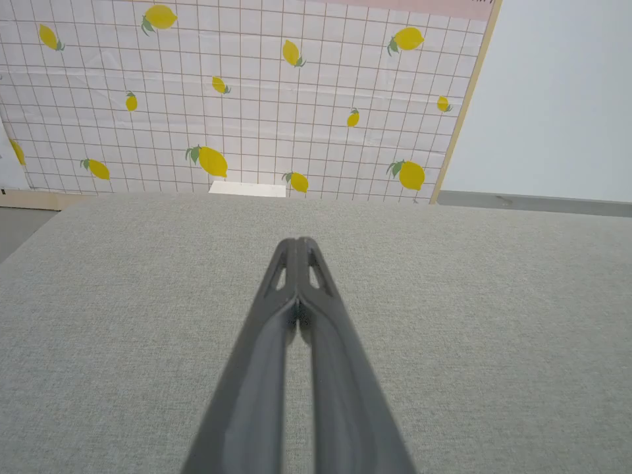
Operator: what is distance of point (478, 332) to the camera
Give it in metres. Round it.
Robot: 0.28 m
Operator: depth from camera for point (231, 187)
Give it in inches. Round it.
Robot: 37 in
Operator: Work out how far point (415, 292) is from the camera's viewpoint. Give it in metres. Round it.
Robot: 0.32 m
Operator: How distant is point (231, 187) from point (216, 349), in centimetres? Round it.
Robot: 75 cm
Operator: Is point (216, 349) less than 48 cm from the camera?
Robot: Yes
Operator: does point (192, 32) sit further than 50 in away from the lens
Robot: No
